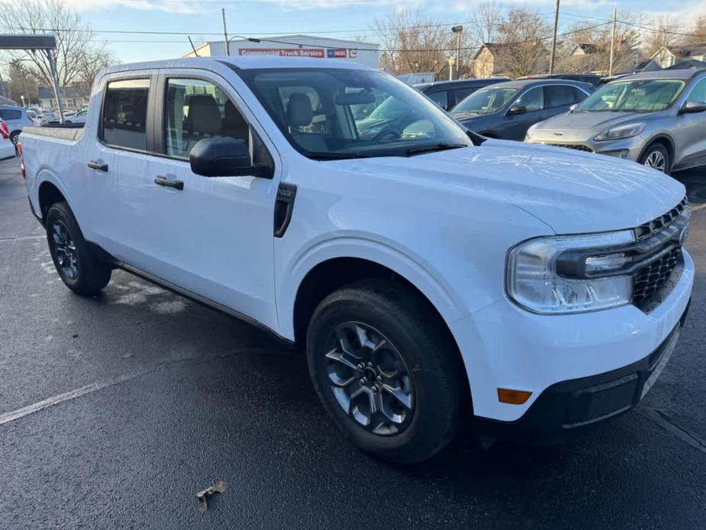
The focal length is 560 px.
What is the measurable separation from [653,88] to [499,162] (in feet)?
22.1

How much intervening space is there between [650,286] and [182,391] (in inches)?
101

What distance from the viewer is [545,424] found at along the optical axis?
6.70 ft

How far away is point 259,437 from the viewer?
2.86 metres

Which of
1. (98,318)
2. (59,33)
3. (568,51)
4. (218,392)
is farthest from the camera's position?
(568,51)

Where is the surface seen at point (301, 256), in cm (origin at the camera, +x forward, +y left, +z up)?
(260, 24, 4)

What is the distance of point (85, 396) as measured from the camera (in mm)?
3340

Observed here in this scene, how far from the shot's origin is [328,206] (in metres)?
2.46

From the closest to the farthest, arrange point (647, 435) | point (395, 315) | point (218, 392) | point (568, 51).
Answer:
point (395, 315), point (647, 435), point (218, 392), point (568, 51)

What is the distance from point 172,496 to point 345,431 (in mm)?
823

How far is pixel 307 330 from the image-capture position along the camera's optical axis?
2.82 meters

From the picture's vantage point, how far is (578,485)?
2.43m

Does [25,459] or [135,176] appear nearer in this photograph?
[25,459]

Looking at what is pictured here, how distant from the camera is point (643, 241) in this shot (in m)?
2.12

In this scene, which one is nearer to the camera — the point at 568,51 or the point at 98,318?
the point at 98,318

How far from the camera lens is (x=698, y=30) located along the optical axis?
71500 mm

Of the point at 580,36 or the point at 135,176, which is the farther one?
the point at 580,36

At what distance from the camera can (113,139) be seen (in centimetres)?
397

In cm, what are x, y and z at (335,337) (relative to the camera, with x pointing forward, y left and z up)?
(260, 8, -34)

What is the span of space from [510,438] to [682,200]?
1.43m

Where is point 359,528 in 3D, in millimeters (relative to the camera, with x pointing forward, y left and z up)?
(2246, -28, -1062)

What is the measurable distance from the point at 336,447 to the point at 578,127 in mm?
6241

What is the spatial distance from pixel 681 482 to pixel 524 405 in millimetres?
1004
